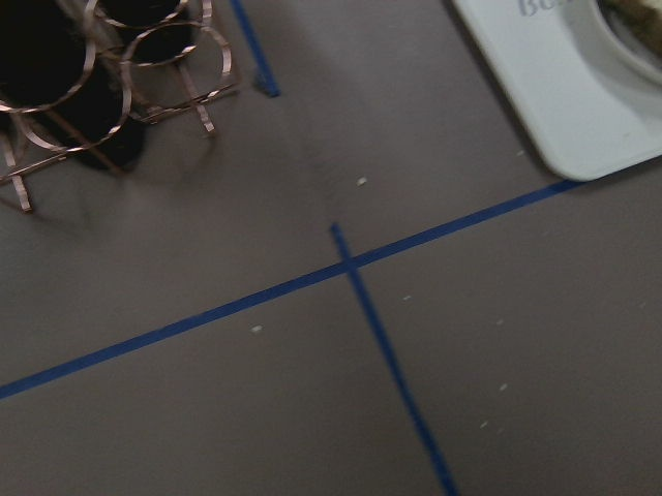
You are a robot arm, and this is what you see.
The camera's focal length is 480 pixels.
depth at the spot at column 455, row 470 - 374 millimetres
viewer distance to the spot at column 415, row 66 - 403 millimetres
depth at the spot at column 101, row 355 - 409 millimetres
